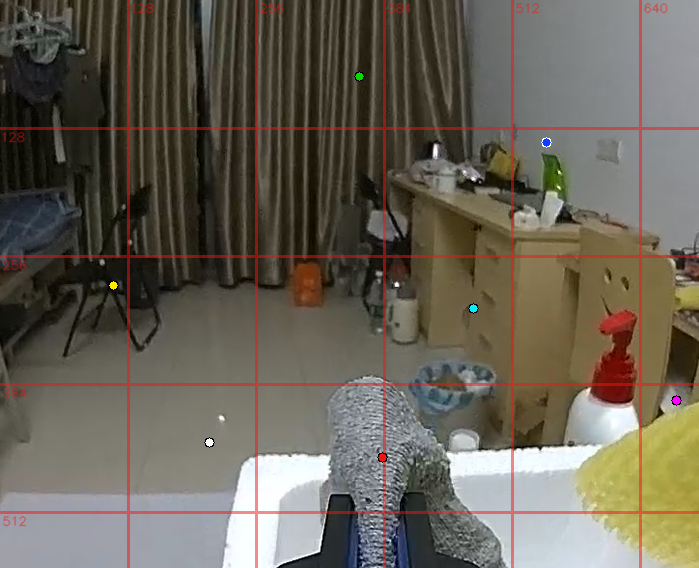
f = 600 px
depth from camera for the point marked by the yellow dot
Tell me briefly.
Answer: Its depth is about 2.99 m.
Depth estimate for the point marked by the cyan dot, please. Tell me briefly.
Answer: Close to 2.24 m.
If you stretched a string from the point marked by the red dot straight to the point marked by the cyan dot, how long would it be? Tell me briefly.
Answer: Approximately 2.18 m.
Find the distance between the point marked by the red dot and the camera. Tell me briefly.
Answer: Looks like 0.11 m.
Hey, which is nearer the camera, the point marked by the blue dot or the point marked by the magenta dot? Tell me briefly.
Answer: It's the point marked by the magenta dot.
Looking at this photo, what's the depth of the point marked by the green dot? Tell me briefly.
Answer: 3.66 m.
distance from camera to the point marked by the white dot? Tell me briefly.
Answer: It's 1.96 m away.
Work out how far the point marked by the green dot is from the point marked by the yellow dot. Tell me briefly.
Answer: I'd say 1.97 m.
